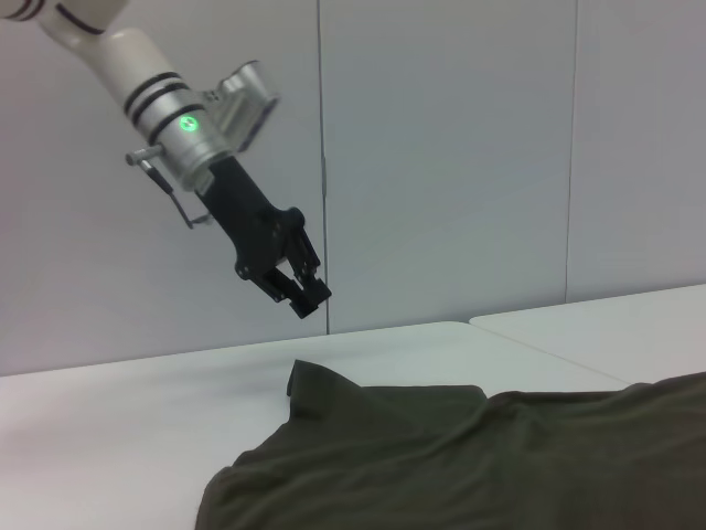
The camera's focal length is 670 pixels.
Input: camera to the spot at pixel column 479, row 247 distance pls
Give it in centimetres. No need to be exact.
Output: 96
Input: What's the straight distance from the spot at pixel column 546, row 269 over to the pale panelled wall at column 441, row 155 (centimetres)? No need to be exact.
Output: 26
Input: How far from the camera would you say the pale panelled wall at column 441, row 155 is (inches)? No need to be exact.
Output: 36
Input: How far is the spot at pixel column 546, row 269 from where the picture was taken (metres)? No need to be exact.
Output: 1.02
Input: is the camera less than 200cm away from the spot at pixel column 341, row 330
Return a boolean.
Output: True
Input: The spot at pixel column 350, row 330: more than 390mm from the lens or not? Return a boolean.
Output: True
